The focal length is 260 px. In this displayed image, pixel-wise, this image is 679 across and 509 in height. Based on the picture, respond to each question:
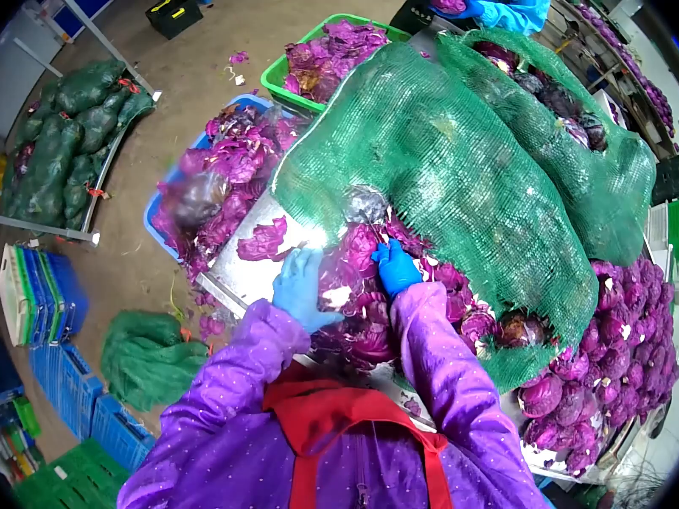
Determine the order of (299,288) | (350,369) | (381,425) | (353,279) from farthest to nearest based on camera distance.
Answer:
(350,369), (353,279), (299,288), (381,425)

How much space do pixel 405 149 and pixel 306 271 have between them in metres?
0.293

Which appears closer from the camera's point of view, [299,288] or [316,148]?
[299,288]

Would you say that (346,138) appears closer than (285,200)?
Yes

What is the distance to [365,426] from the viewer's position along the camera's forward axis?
0.253 meters

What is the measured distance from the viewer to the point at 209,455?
16.2cm

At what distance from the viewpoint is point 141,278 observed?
117.6cm

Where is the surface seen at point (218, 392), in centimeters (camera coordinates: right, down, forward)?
(-15.7, 17.9, 28.0)

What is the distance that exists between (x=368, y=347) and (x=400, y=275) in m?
0.170

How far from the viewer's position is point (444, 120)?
421 millimetres

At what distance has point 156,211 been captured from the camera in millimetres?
699

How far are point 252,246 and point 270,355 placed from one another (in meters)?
0.253

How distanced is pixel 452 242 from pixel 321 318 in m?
0.279

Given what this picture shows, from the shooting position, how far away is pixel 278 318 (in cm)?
34.4

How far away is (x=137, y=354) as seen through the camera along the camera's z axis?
0.897 metres

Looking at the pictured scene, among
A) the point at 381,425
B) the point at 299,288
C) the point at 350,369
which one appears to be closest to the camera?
the point at 381,425

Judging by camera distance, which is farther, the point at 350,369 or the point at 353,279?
the point at 350,369

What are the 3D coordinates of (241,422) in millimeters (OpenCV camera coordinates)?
(-113, 195, 242)

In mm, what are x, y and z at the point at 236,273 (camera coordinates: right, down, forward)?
(-217, 40, 519)

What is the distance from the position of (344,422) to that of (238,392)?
0.157 m

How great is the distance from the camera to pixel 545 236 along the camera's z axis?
37.2cm

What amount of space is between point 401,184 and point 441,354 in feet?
1.008

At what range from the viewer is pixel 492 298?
1.644ft
